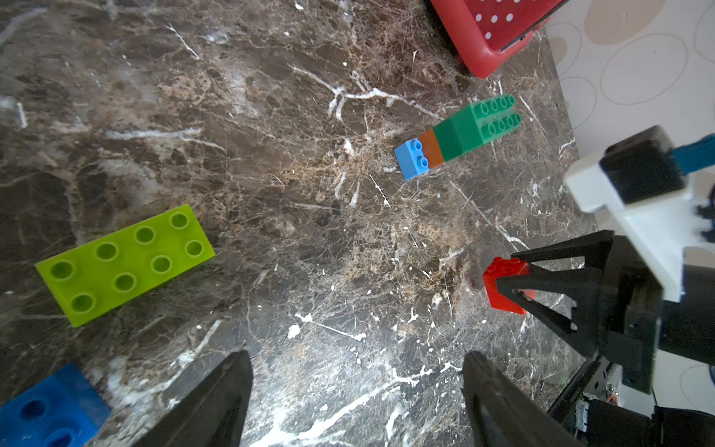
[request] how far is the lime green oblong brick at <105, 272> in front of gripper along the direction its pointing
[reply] The lime green oblong brick at <105, 272> is 3.5 cm ahead.
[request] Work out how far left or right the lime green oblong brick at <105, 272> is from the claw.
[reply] Just about 12.0 cm to the left.
